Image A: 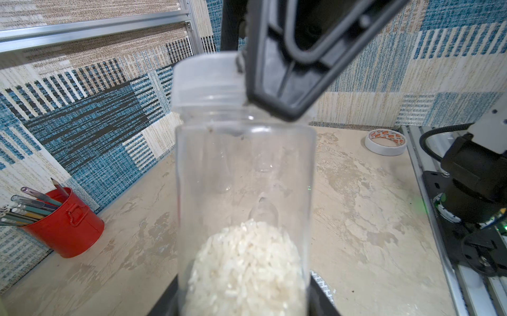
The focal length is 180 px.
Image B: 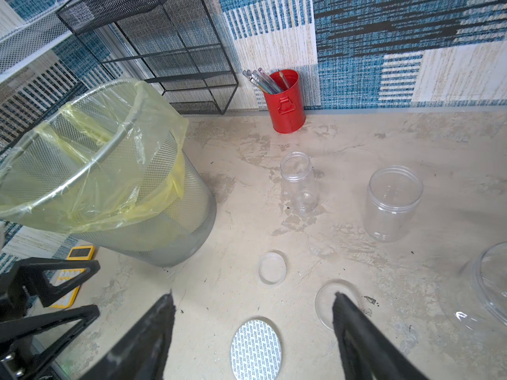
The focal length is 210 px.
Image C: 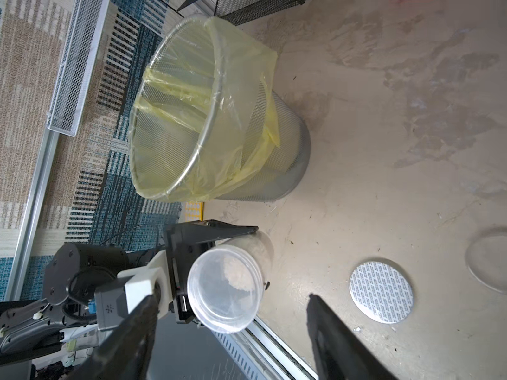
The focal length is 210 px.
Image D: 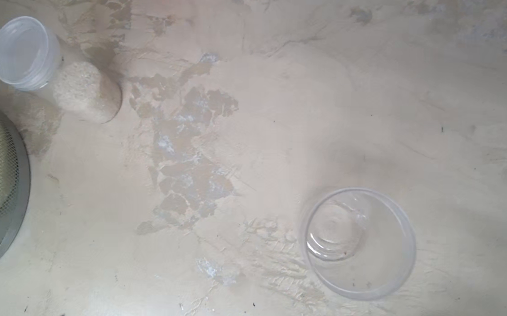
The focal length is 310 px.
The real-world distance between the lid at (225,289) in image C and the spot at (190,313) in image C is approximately 10.9 centimeters.
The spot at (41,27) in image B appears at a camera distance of 53.8 centimeters.
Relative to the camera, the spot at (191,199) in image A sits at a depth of 6.5 centimeters.
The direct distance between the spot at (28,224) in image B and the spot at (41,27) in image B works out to 56.5 centimeters.
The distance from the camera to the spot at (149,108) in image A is 58.4 centimeters.
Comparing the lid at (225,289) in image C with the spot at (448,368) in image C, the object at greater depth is the spot at (448,368) in image C.
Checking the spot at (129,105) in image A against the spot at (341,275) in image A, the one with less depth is the spot at (341,275) in image A.
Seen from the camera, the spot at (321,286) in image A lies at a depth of 28.4 centimeters.
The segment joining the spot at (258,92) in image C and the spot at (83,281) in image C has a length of 27.2 centimeters.
